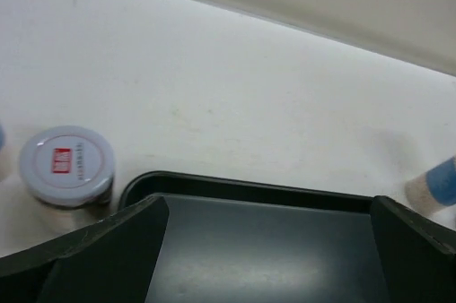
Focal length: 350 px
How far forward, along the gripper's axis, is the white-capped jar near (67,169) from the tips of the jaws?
2.9 in

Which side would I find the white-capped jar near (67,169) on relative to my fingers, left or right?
Left

